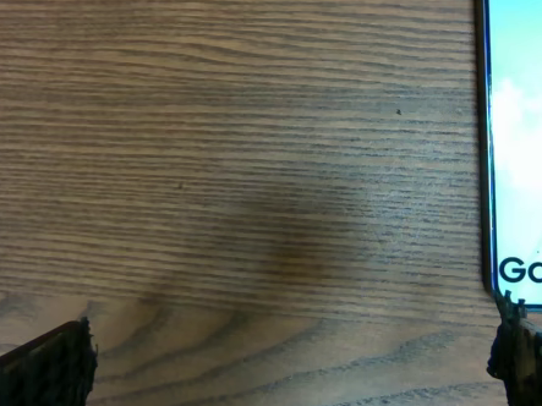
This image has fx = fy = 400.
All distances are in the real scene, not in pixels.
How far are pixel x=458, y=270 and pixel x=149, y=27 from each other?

15.8 cm.

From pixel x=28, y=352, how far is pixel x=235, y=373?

9.9 cm.

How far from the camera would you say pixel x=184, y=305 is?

16.1 cm.

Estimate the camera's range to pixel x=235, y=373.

15.6 cm.

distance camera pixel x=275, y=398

15.3 cm.

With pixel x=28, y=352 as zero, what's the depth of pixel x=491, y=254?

7.2 cm.

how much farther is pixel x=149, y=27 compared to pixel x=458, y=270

2.4 cm.

